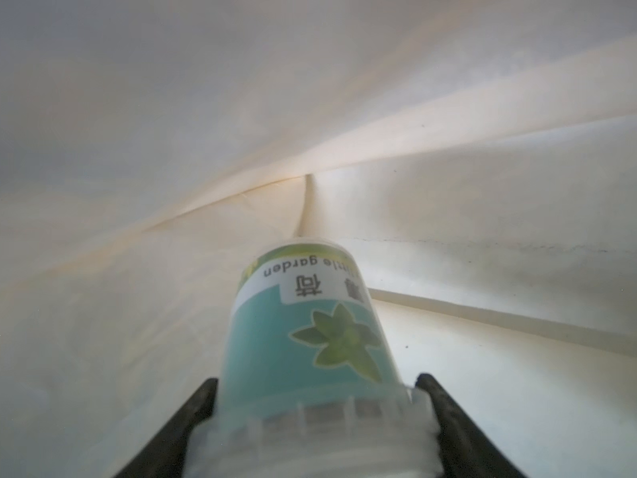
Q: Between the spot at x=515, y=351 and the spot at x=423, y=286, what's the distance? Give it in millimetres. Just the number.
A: 62
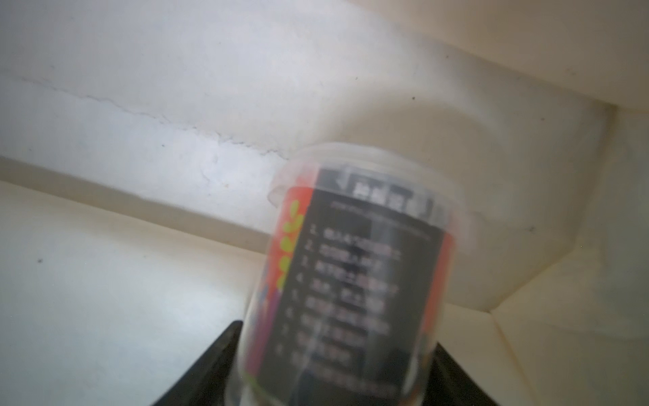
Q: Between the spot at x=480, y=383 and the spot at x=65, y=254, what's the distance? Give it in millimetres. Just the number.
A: 204
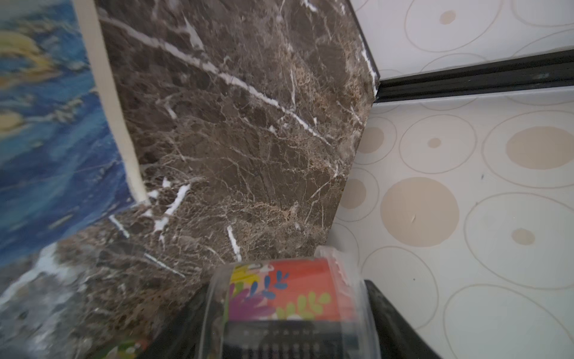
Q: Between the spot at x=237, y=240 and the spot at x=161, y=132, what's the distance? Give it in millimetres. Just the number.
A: 113
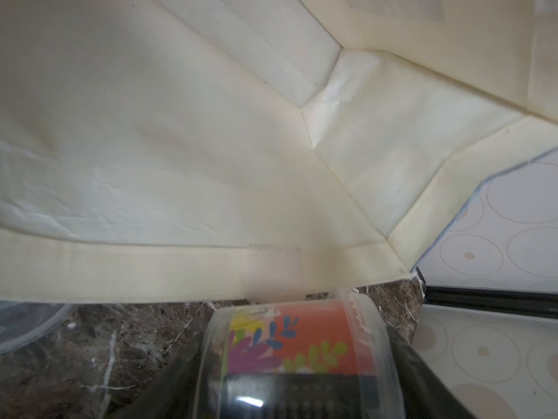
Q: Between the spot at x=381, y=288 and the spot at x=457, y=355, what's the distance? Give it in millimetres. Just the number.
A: 215
